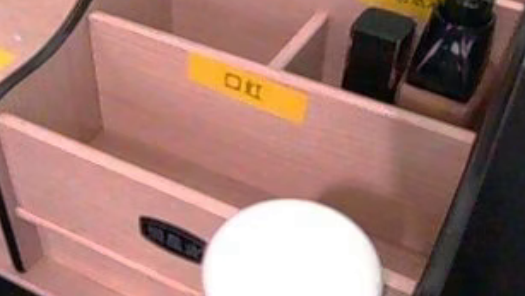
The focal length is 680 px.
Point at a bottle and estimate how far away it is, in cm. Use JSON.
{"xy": [455, 43], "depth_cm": 22.9}
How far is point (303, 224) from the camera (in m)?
0.14
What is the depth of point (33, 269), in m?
0.29
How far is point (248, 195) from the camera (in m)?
0.28
